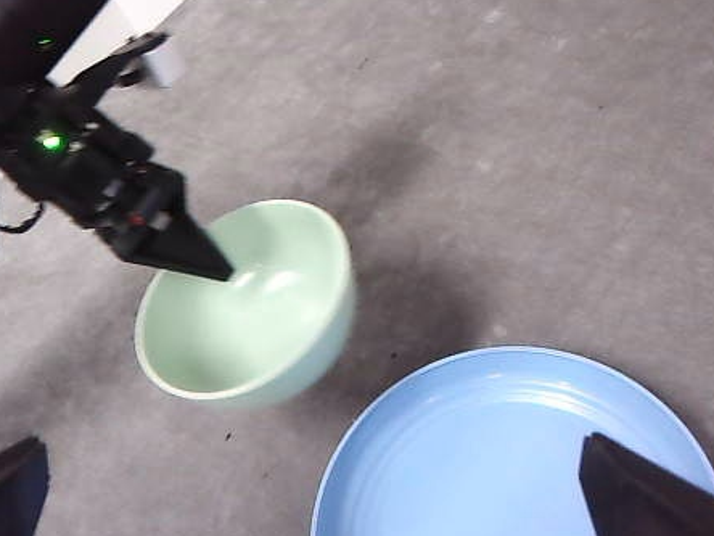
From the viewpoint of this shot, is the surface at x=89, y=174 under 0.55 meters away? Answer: yep
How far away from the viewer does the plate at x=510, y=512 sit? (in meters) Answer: 0.378 meters from the camera.
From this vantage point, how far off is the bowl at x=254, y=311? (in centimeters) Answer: It's roughly 45.0 centimeters from the lens.
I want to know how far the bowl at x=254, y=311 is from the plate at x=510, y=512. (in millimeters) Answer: Approximately 188 millimeters.
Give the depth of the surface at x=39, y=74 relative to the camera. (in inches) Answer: Depth: 13.8 inches.
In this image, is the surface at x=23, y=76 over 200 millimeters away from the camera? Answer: yep
